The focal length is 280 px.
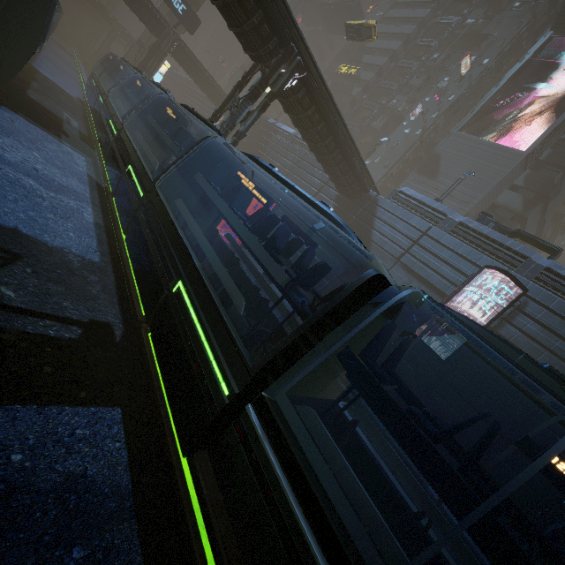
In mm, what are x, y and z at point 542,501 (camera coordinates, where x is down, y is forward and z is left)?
(10520, 13547, -12467)

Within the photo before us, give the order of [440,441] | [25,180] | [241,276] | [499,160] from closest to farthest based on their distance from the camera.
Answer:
[440,441], [241,276], [25,180], [499,160]

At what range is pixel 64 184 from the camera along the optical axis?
12578 mm

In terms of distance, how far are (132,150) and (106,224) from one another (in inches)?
139

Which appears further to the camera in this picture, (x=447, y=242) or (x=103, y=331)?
(x=447, y=242)

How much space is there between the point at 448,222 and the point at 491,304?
7.00 metres

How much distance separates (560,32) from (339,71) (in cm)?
2981

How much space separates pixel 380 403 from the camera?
3654 mm

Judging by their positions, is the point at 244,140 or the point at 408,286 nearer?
the point at 408,286

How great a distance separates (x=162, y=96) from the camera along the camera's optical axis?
587 inches

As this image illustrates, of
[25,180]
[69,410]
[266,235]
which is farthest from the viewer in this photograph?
[25,180]

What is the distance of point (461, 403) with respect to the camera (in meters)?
16.9

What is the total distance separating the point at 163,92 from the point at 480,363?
82.5 ft

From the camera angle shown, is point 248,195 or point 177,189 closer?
point 248,195

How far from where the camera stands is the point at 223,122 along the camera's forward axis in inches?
766

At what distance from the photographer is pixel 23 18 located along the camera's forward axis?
12.0 metres

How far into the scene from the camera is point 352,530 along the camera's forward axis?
3012mm

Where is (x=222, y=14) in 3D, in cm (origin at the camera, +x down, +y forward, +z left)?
(-1448, 1527, 322)

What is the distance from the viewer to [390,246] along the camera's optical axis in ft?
75.6

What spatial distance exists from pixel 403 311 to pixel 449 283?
356 cm

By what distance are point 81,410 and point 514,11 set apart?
63300mm

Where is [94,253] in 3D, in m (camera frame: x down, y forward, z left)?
(-1.03, 10.11, 6.71)

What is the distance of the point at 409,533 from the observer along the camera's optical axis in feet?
15.8
